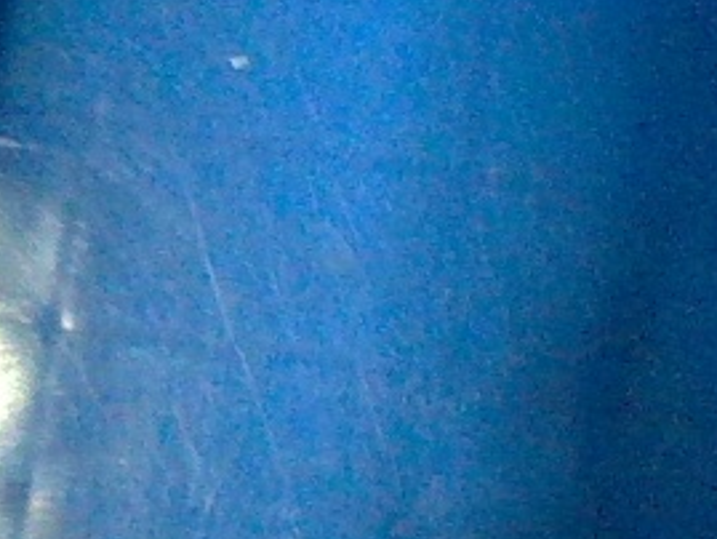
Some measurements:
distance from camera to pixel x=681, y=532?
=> Around 0.176 m.
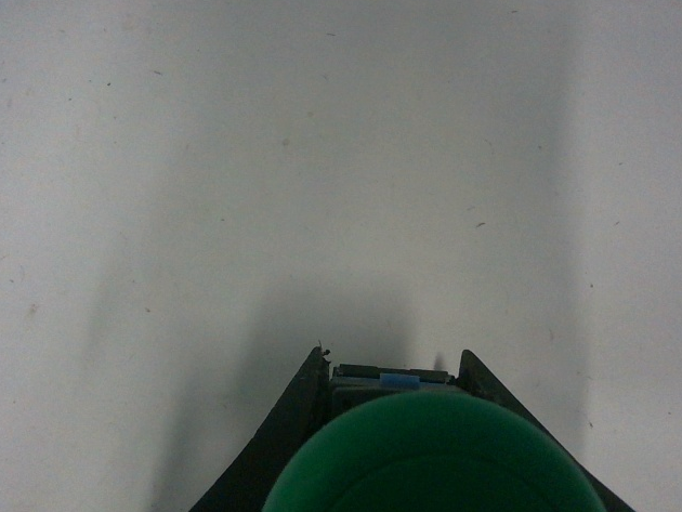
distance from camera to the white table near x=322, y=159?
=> Around 0.136 m.
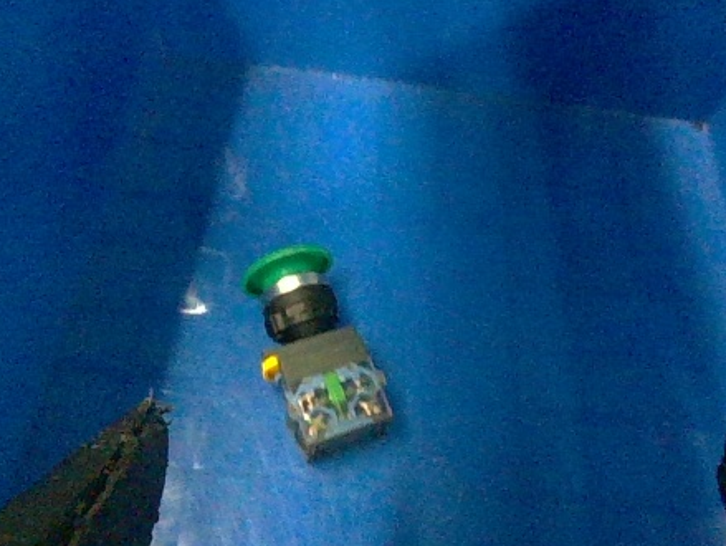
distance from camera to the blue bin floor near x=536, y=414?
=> Around 0.277 m.
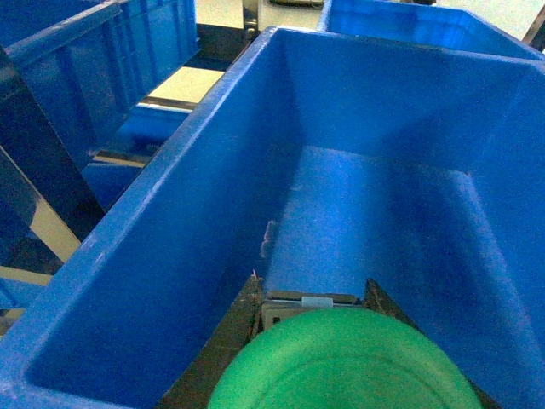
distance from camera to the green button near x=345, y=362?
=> Around 0.062 m.
